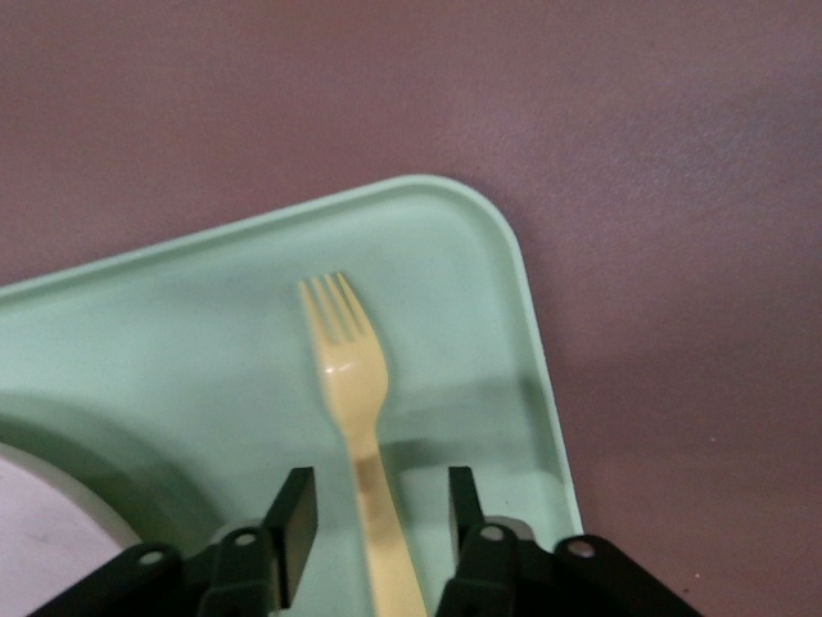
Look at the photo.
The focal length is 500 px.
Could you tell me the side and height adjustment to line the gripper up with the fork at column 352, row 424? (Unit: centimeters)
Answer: left 1.0; up 2.0
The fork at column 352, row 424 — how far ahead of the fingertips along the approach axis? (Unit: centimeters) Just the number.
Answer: 0.8
